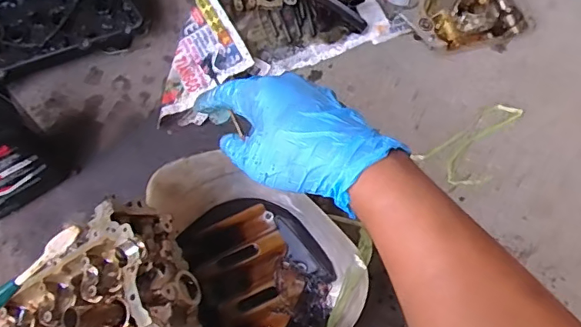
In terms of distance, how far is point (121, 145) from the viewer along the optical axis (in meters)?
0.876

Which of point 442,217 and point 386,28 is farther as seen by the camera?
point 386,28

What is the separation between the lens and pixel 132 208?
609 millimetres

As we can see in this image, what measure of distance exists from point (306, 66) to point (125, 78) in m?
0.349

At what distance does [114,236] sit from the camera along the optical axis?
563 millimetres

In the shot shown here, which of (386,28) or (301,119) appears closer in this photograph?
(301,119)

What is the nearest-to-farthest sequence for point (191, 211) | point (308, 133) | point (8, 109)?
point (308, 133) → point (8, 109) → point (191, 211)

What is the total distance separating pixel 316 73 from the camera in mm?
972

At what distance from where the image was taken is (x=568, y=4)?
105.8 centimetres

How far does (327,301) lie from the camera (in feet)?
2.551

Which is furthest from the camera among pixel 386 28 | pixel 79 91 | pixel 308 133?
pixel 386 28

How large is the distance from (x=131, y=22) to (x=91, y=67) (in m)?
0.126

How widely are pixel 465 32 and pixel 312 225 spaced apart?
47.3cm

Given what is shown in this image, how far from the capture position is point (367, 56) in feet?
3.286

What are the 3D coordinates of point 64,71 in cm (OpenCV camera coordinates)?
(-43.4, -17.7, 93.0)

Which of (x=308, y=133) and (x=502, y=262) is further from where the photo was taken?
(x=308, y=133)

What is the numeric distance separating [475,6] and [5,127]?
838 mm

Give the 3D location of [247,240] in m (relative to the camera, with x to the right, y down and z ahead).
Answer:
(-0.071, 0.126, 0.805)

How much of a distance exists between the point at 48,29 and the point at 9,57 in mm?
88

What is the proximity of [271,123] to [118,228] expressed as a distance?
1.012ft

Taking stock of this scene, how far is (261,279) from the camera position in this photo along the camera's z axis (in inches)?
30.62

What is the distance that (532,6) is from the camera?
1047 millimetres

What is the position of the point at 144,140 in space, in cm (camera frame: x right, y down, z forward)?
(-26.7, -4.2, 89.1)
